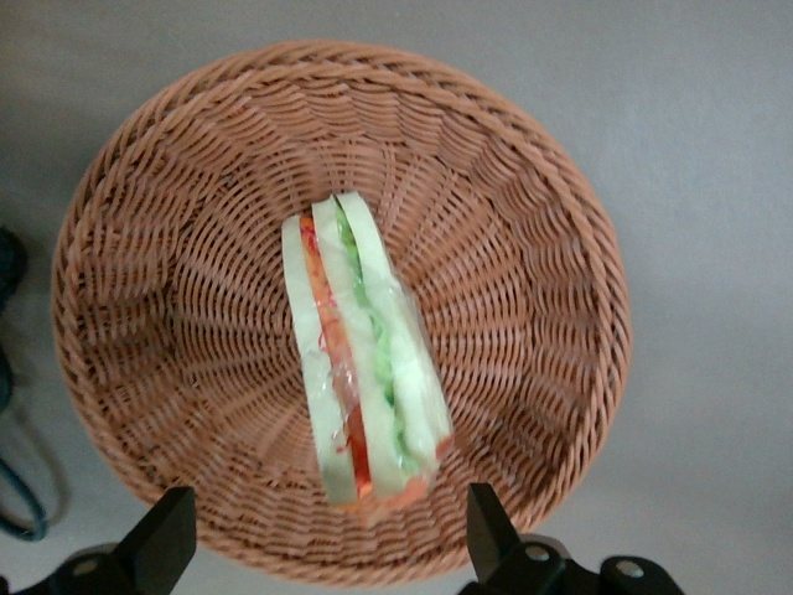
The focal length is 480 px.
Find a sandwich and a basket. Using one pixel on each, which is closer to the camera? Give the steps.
Sandwich: pixel (362, 384), depth: about 18.9 cm
Basket: pixel (149, 248), depth: about 26.3 cm
Depths: 18.9 < 26.3
Answer: sandwich
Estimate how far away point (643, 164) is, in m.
0.264
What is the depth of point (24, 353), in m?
0.310
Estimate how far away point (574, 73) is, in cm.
25.3
